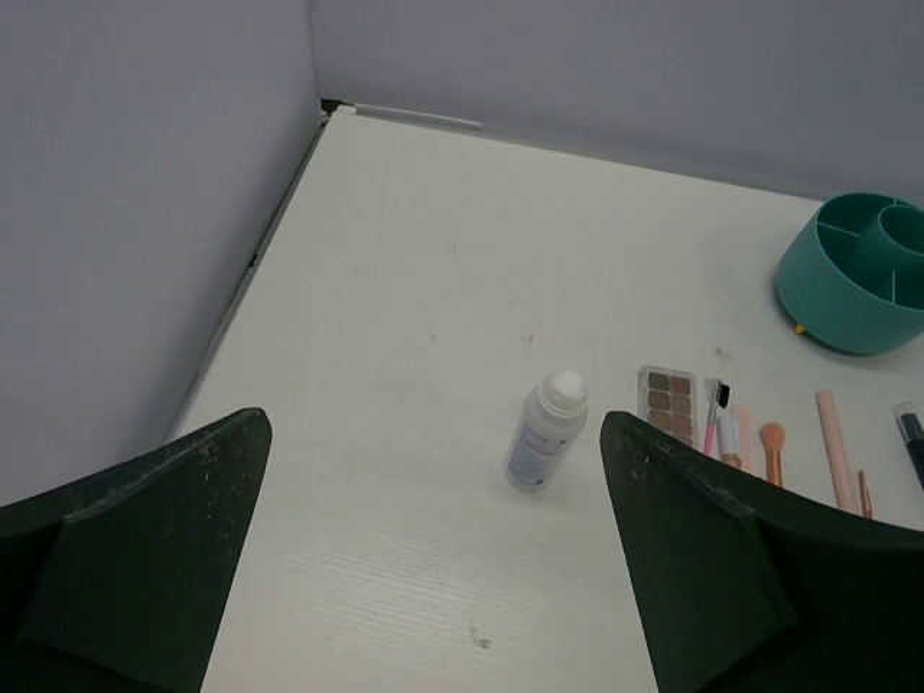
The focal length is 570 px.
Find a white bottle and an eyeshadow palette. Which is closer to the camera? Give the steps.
White bottle: pixel (553, 419), depth ≈ 35.8 cm
Eyeshadow palette: pixel (666, 390), depth ≈ 53.0 cm
Depths: 35.8 < 53.0
Closer: white bottle
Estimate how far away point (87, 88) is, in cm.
36.1
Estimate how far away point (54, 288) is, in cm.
36.7
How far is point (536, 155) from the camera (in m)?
0.695
